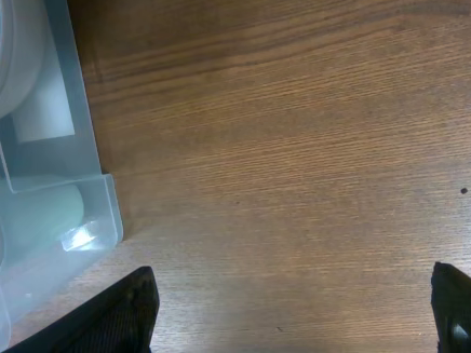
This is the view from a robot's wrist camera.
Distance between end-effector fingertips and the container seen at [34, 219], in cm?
26.2 cm
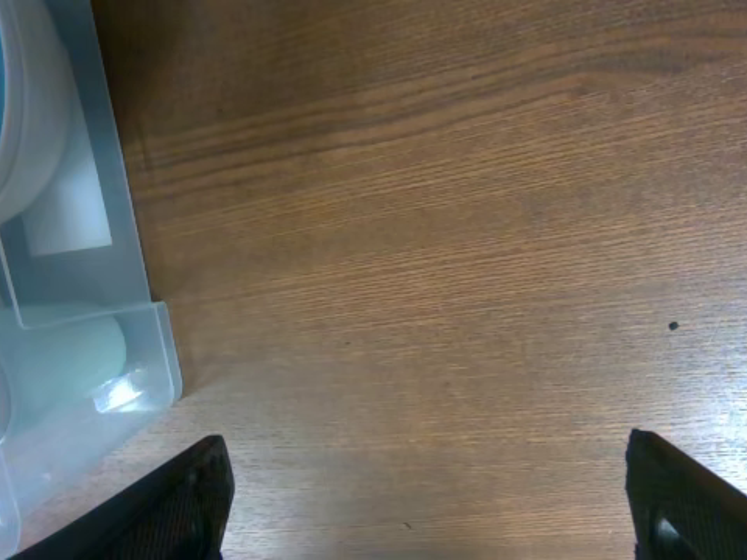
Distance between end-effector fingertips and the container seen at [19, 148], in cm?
28.7 cm
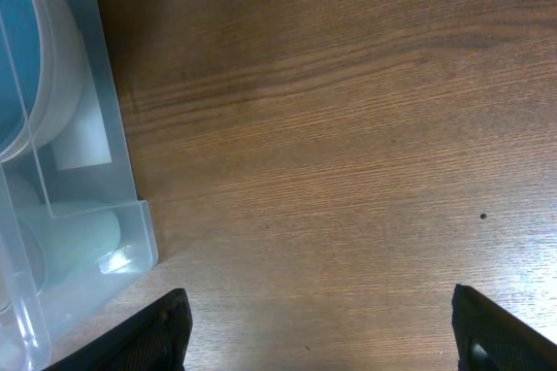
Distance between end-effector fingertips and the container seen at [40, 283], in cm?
22.1 cm
